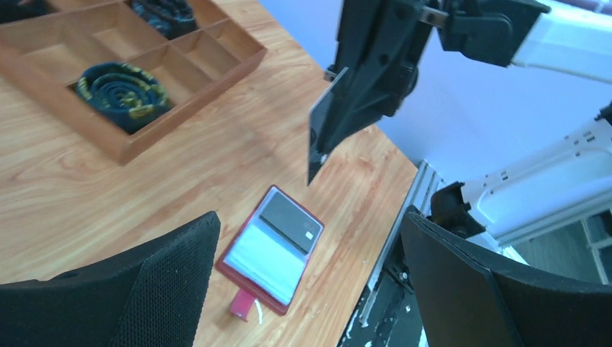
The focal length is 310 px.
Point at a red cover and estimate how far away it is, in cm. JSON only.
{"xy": [243, 282], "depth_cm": 36.2}
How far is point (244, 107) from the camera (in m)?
0.533
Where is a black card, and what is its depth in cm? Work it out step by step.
Position in the image: (283, 216)
Edge pixels: (268, 203), (315, 241)
Size in pixels = sqrt((315 - 268)^2 + (241 - 203)^2) = 60 px
Physical size ≈ 8.6 cm
Depth = focal length * physical size / size in pixels = 310 * 8.6 / 60 = 44.4 cm
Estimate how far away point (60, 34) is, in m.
0.378
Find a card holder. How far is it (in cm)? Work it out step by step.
Position in the image: (262, 262)
Edge pixels: (240, 228), (303, 273)
Size in pixels = sqrt((303 - 240)^2 + (273 - 228)^2) = 77 px
Physical size ≈ 10.0 cm
Depth = focal length * physical size / size in pixels = 310 * 10.0 / 77 = 40.3 cm
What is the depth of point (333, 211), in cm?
52.4
